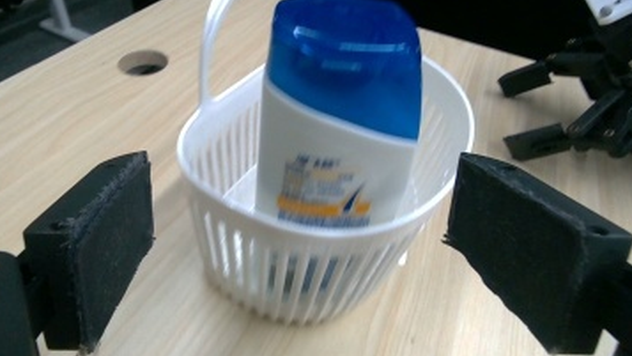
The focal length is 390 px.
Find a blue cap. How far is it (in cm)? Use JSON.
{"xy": [344, 61], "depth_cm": 10.5}
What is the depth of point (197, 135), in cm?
17.8
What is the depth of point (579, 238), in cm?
6.3
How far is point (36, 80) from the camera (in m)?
0.357
